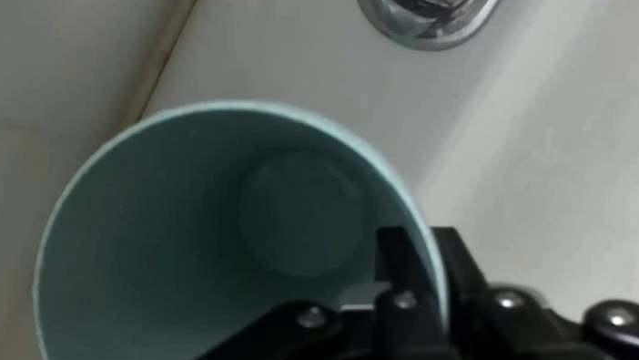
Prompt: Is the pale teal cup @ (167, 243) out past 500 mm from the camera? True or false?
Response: False.

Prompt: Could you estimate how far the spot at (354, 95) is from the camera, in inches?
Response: 11.1 in.

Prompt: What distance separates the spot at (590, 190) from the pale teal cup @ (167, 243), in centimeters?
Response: 34.4 cm.

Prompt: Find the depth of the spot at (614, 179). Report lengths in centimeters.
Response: 46.1 cm.

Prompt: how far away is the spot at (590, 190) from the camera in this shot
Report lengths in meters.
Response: 0.462 m.

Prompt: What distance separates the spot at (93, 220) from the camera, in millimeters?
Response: 165 mm.

